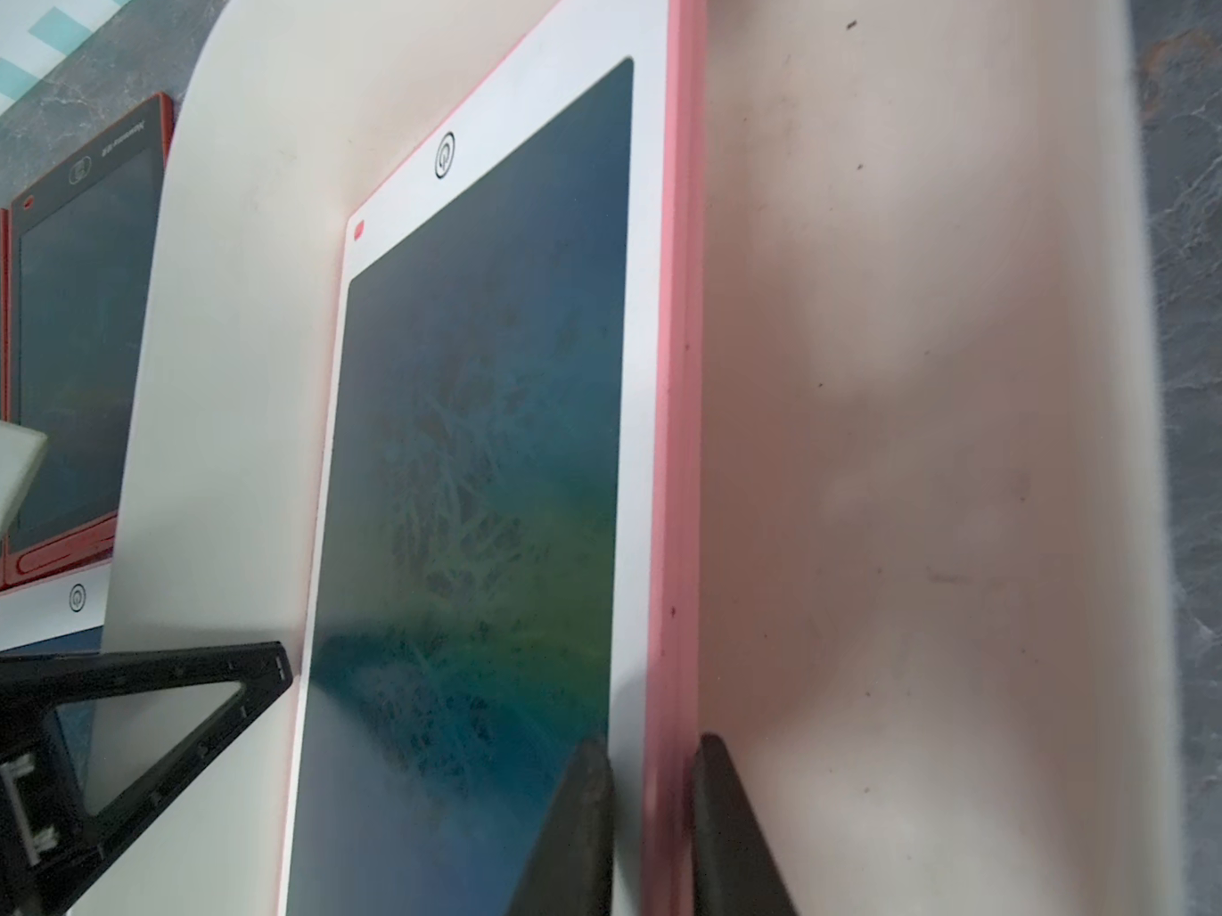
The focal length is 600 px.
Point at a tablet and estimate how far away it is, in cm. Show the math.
Location: (88, 209)
Edges: (34, 577), (95, 138)
Apparent span = sqrt((95 - 34)**2 + (577 - 138)**2) = 443 px
Physical span ~ 23.3 cm
Depth = focal length * physical span / apparent span = 600 * 23.3 / 443 = 31.6 cm
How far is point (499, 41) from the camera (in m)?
0.167
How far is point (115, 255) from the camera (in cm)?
32.7
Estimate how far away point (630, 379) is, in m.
0.108
